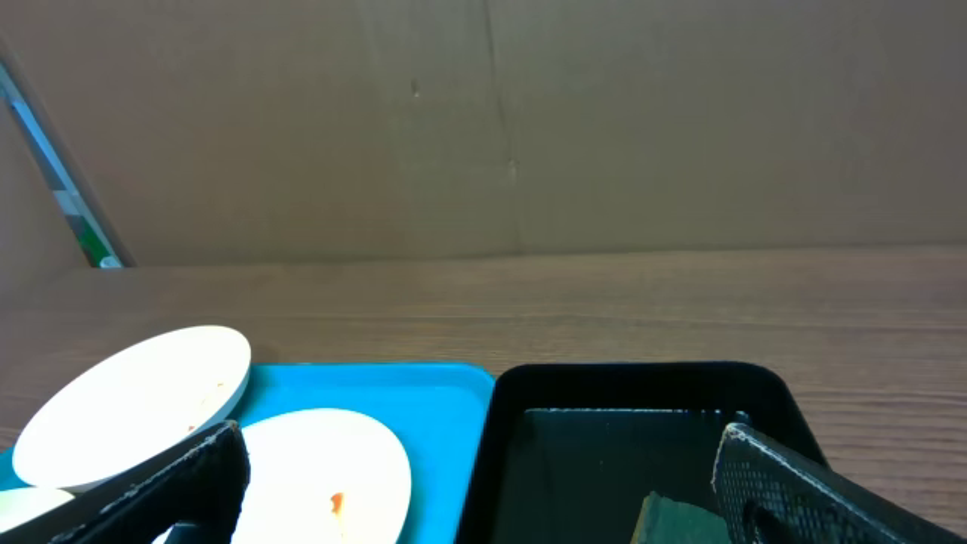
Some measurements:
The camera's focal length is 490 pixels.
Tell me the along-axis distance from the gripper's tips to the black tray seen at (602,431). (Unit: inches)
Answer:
7.7
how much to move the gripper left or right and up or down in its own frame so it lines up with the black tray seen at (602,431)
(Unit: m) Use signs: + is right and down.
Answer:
[0.085, 0.175]
